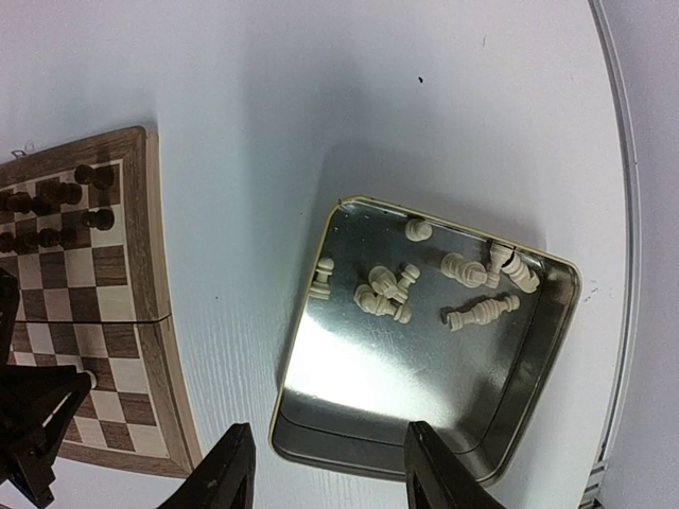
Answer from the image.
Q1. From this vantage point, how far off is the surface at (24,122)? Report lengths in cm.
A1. That's 24.8 cm.

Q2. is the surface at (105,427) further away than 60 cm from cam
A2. no

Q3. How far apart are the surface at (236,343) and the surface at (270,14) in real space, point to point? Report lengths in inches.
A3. My estimate is 10.3 in.

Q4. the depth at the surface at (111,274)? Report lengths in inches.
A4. 9.3 in.

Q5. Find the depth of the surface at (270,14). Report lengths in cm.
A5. Roughly 24.5 cm from the viewpoint.

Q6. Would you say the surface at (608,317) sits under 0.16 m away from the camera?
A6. no

